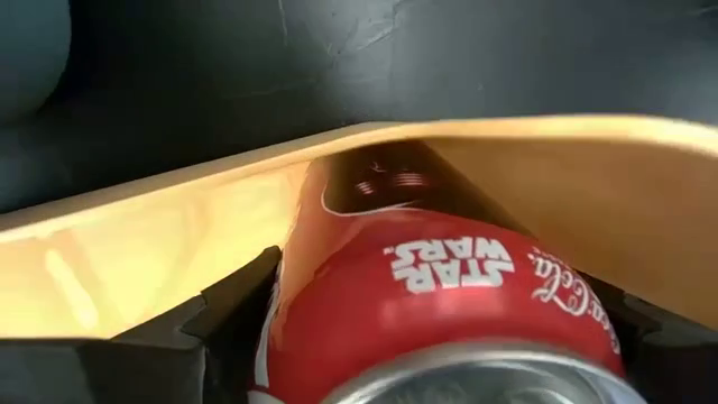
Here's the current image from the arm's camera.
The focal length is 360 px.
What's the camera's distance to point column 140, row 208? ~14.2 centimetres.
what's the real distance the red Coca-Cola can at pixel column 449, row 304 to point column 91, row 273 ~15.9 centimetres.
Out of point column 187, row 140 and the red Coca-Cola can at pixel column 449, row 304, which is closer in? The red Coca-Cola can at pixel column 449, row 304.
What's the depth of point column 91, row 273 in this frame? ~14.9 centimetres.
